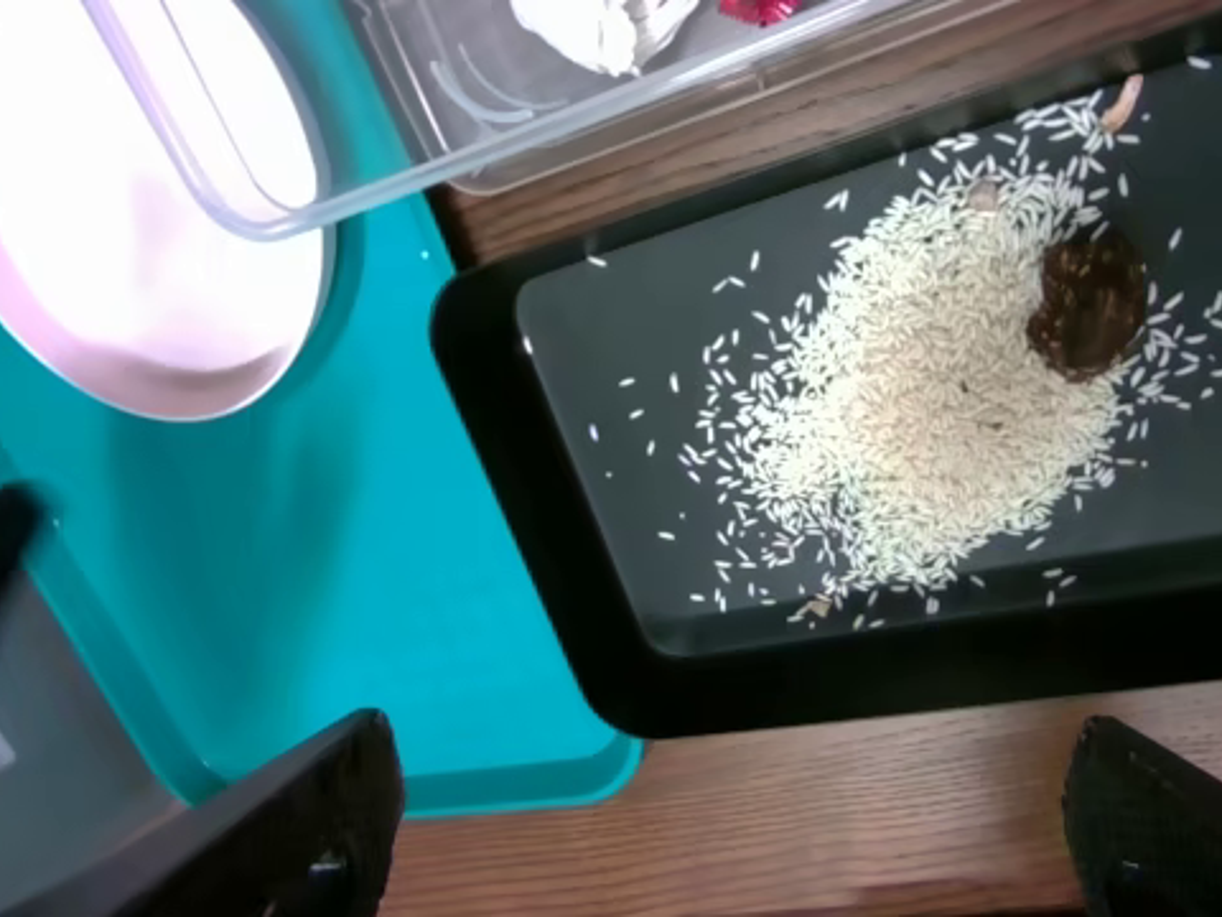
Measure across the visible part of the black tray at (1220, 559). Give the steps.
Actual span ≈ 19.6 cm
Edges: (878, 134), (1066, 692)
Span in pixels = √((1066 − 878)² + (692 − 134)²) = 589 px
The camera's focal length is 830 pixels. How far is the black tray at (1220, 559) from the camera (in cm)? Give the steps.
Depth = focal length × actual span / span in pixels = 830 × 19.6 / 589 = 27.6 cm
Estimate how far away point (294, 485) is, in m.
0.370
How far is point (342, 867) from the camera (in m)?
0.083
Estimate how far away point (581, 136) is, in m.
0.279
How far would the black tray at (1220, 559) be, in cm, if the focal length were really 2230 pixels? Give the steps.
Depth = focal length × actual span / span in pixels = 2230 × 19.6 / 589 = 74.2 cm
